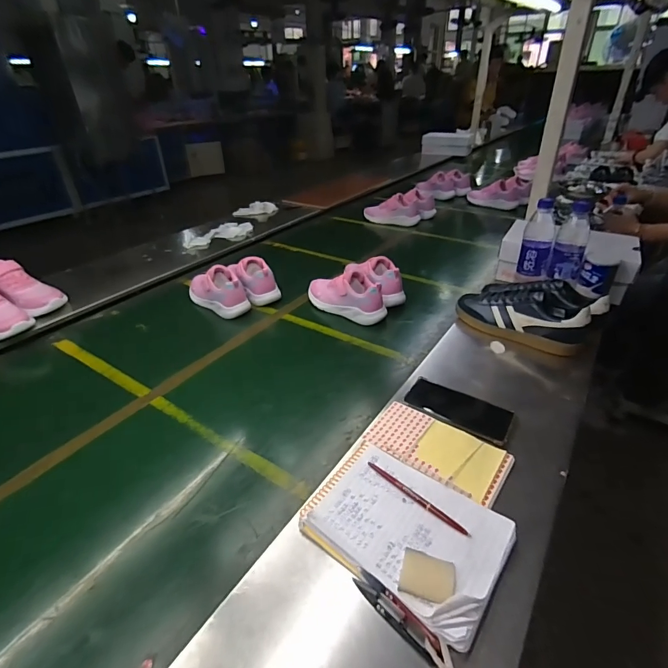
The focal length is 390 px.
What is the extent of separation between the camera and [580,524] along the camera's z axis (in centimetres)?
111.9

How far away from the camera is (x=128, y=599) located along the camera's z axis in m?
0.439

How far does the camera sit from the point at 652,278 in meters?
1.284

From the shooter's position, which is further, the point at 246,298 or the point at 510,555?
the point at 246,298

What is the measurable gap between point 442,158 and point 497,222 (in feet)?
3.425

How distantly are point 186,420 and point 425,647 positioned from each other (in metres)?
0.468

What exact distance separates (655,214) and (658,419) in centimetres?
73.5

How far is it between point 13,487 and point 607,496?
1.456 metres

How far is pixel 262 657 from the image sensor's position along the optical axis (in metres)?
0.705

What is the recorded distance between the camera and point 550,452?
21.87 inches

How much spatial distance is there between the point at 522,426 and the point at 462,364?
0.166 meters

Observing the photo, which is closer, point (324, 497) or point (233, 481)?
point (324, 497)

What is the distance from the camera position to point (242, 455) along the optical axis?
0.596 m

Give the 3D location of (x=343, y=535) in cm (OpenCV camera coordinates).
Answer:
(1.2, 23.4, 45.4)

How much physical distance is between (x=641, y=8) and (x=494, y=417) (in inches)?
101.25

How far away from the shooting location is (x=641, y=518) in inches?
45.03

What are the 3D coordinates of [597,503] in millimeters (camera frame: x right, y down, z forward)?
(783, 504, 1162)

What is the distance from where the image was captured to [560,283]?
78.1cm

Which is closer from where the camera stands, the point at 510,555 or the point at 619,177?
the point at 510,555

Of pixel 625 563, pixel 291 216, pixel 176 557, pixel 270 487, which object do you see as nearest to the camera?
pixel 176 557

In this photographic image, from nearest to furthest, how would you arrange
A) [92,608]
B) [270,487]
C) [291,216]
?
[92,608]
[270,487]
[291,216]

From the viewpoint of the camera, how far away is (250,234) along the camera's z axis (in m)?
1.343

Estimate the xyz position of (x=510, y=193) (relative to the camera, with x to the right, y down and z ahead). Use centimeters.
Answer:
(70.8, -56.6, 156.9)
